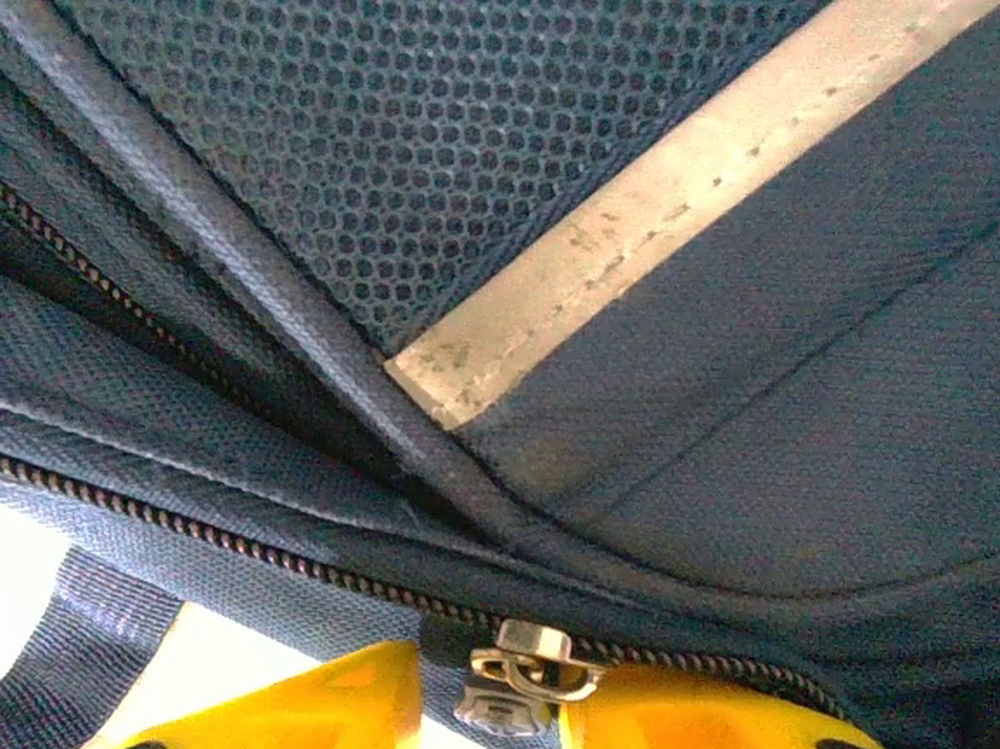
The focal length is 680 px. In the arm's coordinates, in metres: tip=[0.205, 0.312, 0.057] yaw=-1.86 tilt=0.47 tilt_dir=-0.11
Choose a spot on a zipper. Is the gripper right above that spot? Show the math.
Zipper: at (537, 670)
Where the gripper would land: (491, 671)
Offset right in the image: about 0.007 m
Offset up in the image: about 0.006 m
Image right, in the arm's axes = (cos(yaw), sin(yaw)) = (cos(-1.86), sin(-1.86)) = (-0.285, -0.958)
Image up, in the arm's axes = (-sin(yaw), cos(yaw)) = (0.958, -0.285)
Move = offset right * image right + offset up * image up = 0.007 * (-0.285, -0.958) + 0.006 * (0.958, -0.285) = (0.004, -0.008) m
New position = tip + move = (0.205, 0.312) + (0.004, -0.008) = (0.209, 0.304) m
Distance to move = sqrt(0.004^2 + (-0.008)^2) = 0.009 m
Lined up (within 0.02 m)? 0.009 < 0.02, so yes
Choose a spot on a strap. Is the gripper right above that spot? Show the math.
Strap: at (106, 621)
Where the gripper would land: (491, 671)
Offset right in the image: about -0.078 m
Offset up in the image: about -0.004 m
Image right, in the arm's axes = (cos(yaw), sin(yaw)) = (cos(-1.86), sin(-1.86)) = (-0.285, -0.958)
Image up, in the arm's axes = (-sin(yaw), cos(yaw)) = (0.958, -0.285)
Move = offset right * image right + offset up * image up = -0.078 * (-0.285, -0.958) + (-0.004) * (0.958, -0.285) = (0.018, 0.076) m
New position = tip + move = (0.205, 0.312) + (0.018, 0.076) = (0.223, 0.388) m
Distance to move = sqrt(0.018^2 + 0.076^2) = 0.078 m
Lined up (within 0.02 m)? 0.078 >= 0.02, so no
